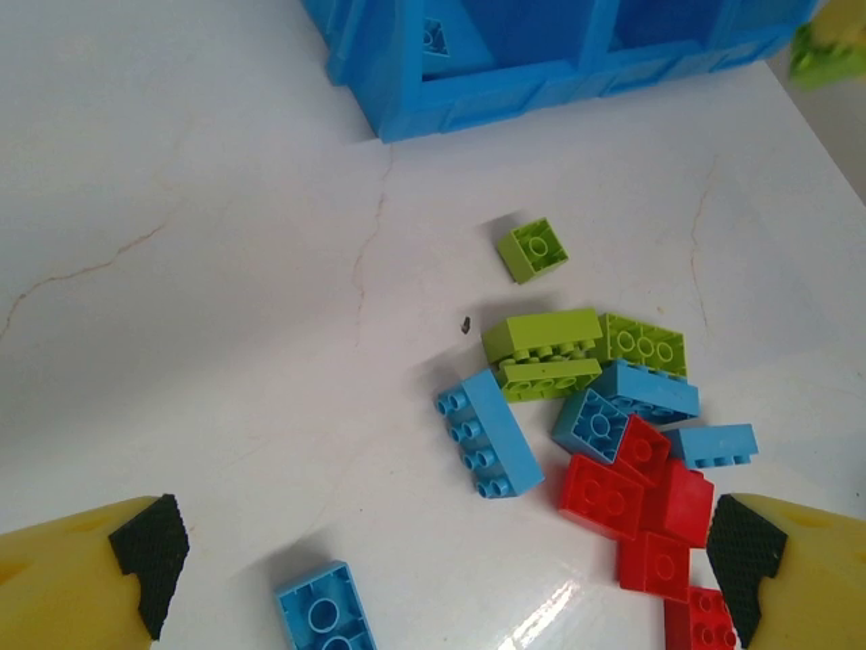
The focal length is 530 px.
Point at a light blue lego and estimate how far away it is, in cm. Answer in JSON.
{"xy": [642, 392], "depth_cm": 31.3}
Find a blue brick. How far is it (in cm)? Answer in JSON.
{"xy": [497, 454], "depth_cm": 26.5}
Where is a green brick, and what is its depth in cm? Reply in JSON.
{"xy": [531, 249], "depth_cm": 32.8}
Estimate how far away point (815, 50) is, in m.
0.284
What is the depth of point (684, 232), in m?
0.426
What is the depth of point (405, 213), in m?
0.329
